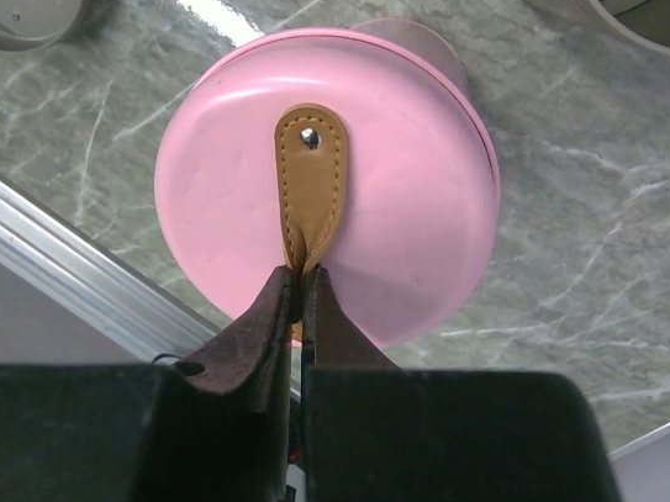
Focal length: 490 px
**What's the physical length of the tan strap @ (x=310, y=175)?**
approximately 4.6 centimeters

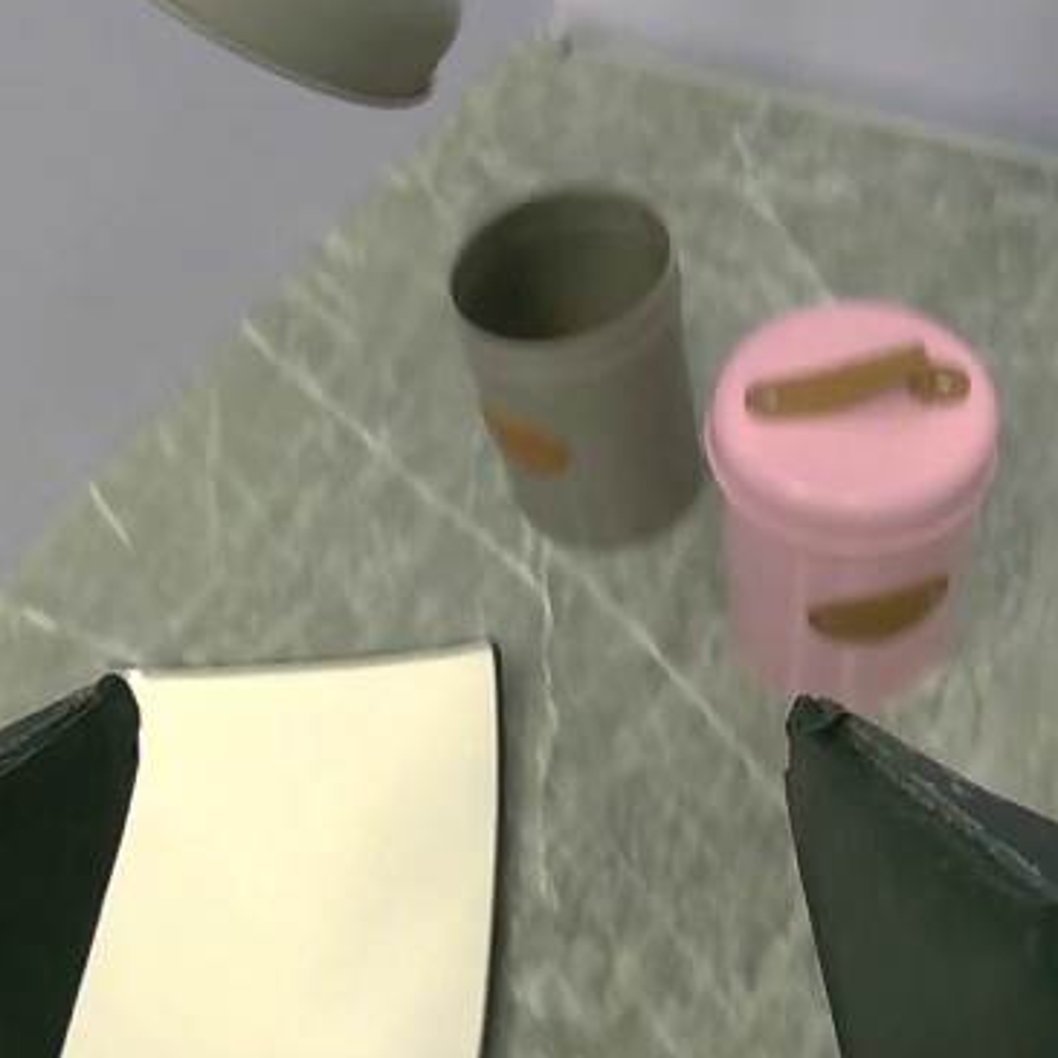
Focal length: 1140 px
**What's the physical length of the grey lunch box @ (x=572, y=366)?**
approximately 18.0 centimeters

